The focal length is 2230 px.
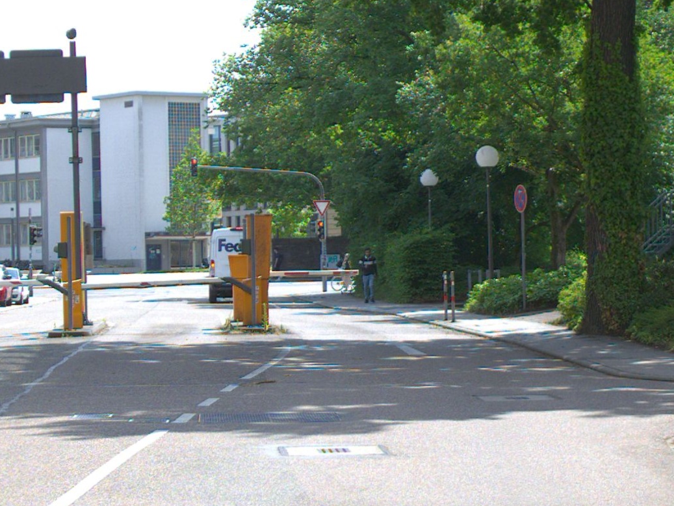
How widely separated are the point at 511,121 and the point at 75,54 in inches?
616

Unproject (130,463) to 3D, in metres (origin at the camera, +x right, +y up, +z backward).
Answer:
(-1.47, -1.49, -15.82)

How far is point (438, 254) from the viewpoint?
2579 inches

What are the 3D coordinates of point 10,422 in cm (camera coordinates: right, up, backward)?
(-293, -151, -1988)

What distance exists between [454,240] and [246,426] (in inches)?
1834

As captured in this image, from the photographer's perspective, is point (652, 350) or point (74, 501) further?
point (652, 350)

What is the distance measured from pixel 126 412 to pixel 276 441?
3.25 m

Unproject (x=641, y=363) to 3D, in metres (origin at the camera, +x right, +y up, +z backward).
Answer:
(3.80, -1.37, -27.80)

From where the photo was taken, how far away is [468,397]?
2256cm

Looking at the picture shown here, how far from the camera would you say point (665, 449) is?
17096mm

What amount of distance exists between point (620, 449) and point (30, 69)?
2813 centimetres

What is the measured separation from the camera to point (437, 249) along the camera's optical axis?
215ft

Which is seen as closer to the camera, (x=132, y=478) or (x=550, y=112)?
(x=132, y=478)

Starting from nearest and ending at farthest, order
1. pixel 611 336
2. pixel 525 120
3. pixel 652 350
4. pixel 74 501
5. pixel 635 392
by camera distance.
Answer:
pixel 74 501, pixel 635 392, pixel 652 350, pixel 611 336, pixel 525 120

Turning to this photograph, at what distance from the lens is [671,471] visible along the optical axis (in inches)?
604

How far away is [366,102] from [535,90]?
913 inches

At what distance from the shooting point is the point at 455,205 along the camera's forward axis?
7136 cm

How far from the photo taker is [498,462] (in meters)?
16.2

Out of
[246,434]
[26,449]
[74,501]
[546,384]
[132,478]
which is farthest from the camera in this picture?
[546,384]

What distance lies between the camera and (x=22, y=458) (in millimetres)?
16241

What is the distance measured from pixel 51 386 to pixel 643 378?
6840 millimetres

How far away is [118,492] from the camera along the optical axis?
547 inches

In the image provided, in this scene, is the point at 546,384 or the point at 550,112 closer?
the point at 546,384
